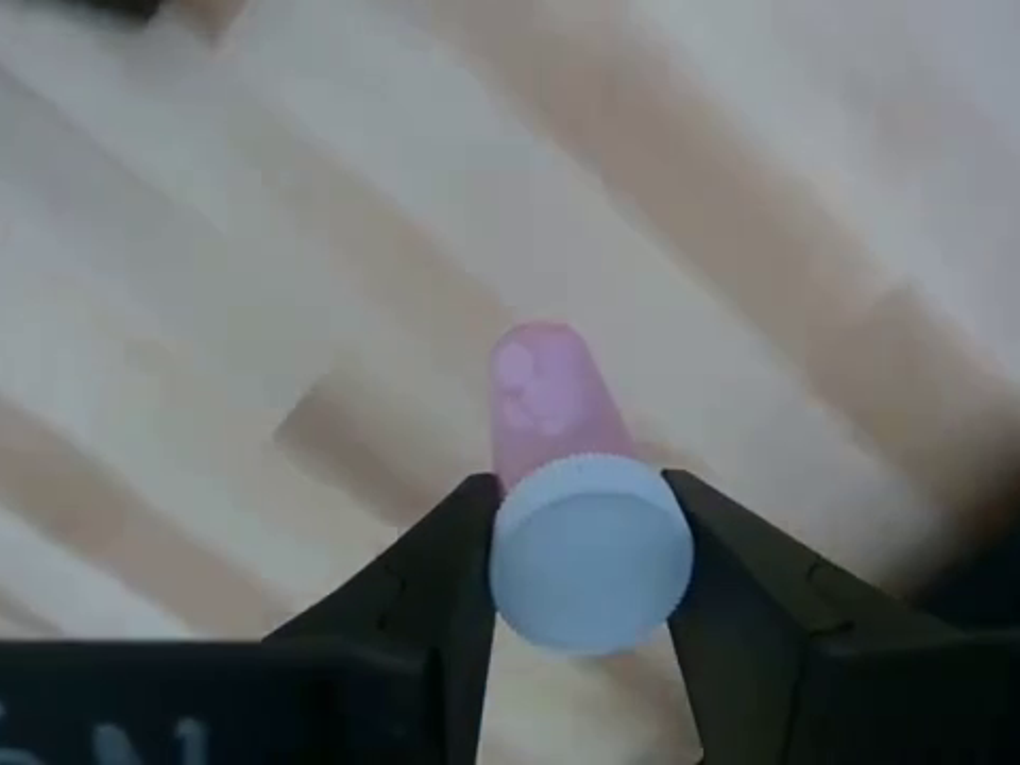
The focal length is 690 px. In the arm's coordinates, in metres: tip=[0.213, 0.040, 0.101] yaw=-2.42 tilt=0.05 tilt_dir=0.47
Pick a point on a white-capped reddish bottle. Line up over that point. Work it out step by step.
White-capped reddish bottle: at (591, 551)
Going straight down, the gripper lands at: (572, 505)
Error right in the image ~ 0.001 m
Error up in the image ~ 0.007 m (as if seen from straight overhead; perspective puts the point's pixel below the landing spot)
Image right, in the arm's axes = (cos(yaw), sin(yaw)) = (cos(-2.42), sin(-2.42)) = (-0.751, -0.661)
Image up, in the arm's axes = (-sin(yaw), cos(yaw)) = (0.661, -0.751)
Move = error right * image right + error up * image up = 0.001 * (-0.751, -0.661) + 0.007 * (0.661, -0.751) = (0.004, -0.006) m
Target = tip + move = (0.213, 0.040) + (0.004, -0.006) = (0.217, 0.034) m
Distance to move = sqrt(0.004**2 + (-0.006)**2) = 0.007 m
Lined up before moving (within 0.02 m)? 0.007 < 0.02, so yes
